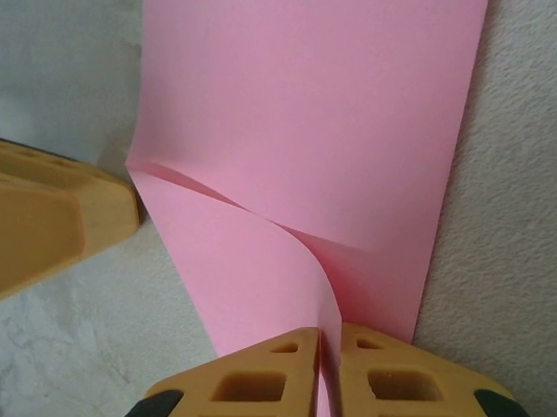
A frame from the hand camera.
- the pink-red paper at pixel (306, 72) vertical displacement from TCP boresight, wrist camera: 6 centimetres up
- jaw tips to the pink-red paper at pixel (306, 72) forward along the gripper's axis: 2 centimetres
